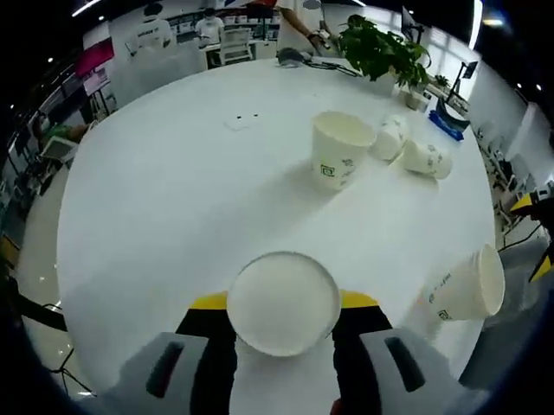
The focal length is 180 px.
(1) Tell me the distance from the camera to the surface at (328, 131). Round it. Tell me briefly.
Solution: Roughly 7 inches.
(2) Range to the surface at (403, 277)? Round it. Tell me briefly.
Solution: Roughly 7 inches.
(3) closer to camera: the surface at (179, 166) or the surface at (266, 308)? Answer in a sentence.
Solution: The surface at (266, 308) is closer to the camera.
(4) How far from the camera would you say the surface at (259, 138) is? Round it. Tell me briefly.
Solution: Approximately 12 inches.
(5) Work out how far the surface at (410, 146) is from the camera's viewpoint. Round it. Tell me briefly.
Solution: 10 inches.
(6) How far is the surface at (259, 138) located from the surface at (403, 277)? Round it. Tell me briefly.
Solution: About 12 inches, straight-line.
